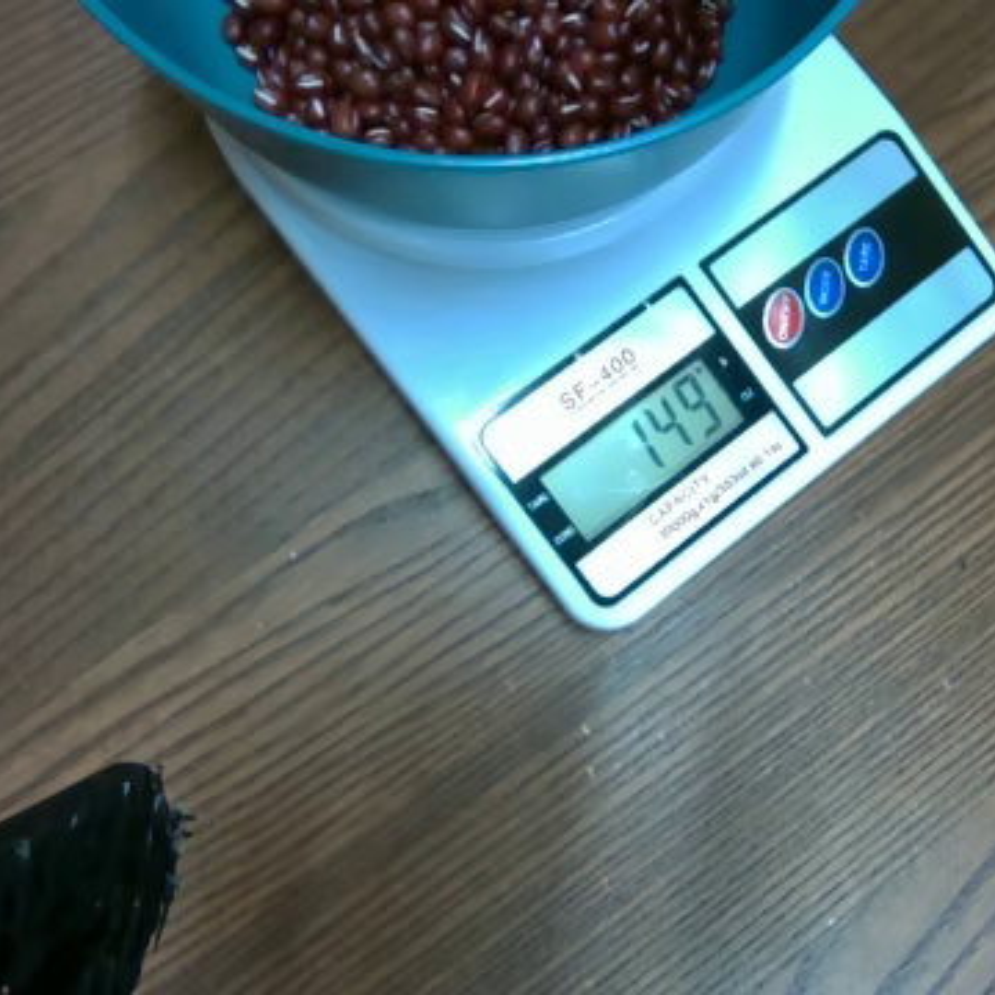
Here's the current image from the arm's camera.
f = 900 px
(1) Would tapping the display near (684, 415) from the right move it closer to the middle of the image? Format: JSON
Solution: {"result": "yes"}
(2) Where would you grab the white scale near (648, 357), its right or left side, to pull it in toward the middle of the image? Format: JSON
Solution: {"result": "left"}
